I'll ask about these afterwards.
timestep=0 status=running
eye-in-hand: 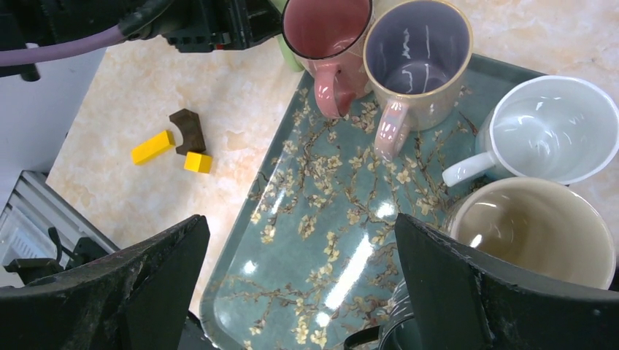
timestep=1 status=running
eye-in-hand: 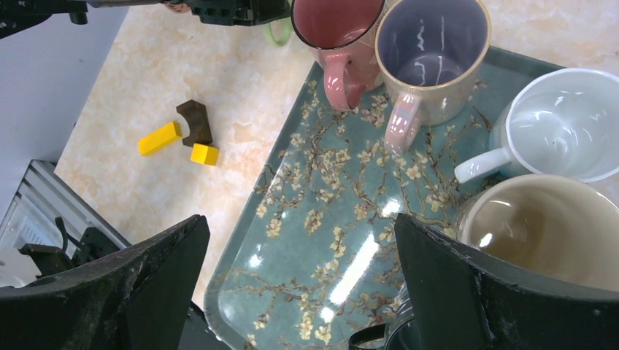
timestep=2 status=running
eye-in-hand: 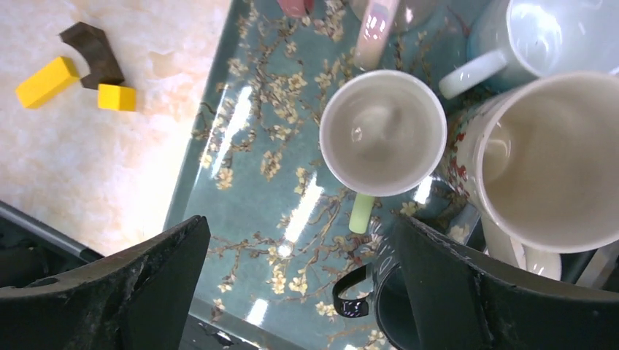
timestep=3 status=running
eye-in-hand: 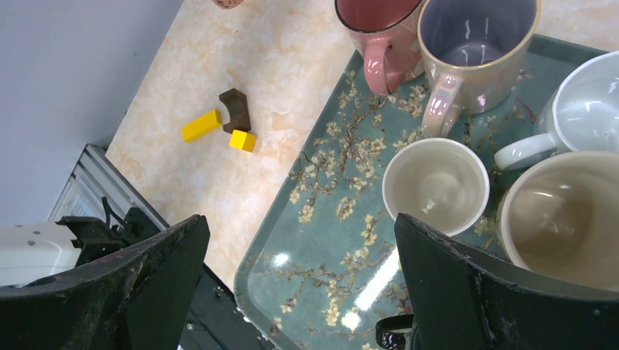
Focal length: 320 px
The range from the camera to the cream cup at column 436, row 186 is 13.5 in.
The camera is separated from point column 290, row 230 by 16.5 in.
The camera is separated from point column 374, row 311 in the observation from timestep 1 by 13.9 in.
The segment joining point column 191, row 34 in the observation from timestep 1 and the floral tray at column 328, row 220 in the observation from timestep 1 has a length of 14.1 in.
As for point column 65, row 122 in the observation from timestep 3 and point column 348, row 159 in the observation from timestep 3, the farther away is point column 65, row 122 in the observation from timestep 3.
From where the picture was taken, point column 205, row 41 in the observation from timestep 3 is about 21.3 in away.
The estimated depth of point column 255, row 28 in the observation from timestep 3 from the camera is 19.6 in.
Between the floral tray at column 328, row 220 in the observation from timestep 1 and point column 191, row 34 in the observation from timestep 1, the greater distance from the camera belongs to point column 191, row 34 in the observation from timestep 1.
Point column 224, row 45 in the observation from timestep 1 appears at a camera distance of 18.3 in.
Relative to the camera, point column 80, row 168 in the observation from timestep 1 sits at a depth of 21.7 in.
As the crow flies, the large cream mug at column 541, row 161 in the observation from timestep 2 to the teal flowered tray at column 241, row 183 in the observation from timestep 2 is 10.6 in.
